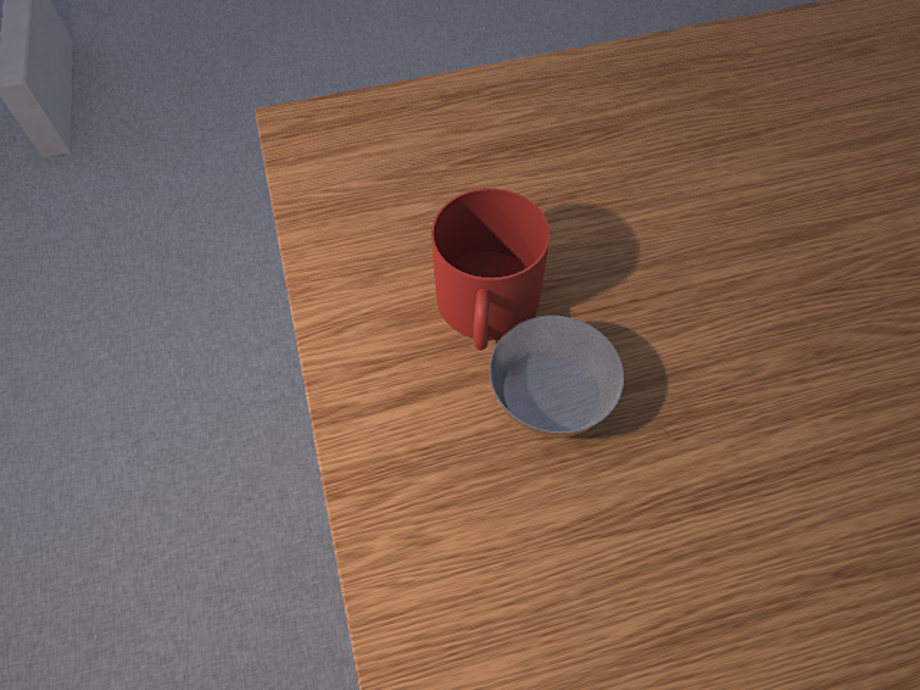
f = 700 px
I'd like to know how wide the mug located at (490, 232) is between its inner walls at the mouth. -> Approximately 0.081 meters
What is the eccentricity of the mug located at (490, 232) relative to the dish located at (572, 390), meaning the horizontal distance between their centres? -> Approximately 0.101 meters
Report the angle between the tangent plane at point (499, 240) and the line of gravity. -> Approximately 1°
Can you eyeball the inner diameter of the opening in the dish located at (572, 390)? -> Approximately 0.090 meters
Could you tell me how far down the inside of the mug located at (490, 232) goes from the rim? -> Approximately 0.071 meters
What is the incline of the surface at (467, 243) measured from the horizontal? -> Approximately 89°
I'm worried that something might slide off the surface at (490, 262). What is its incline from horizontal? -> Approximately 0°
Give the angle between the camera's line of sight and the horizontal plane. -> Approximately 59°
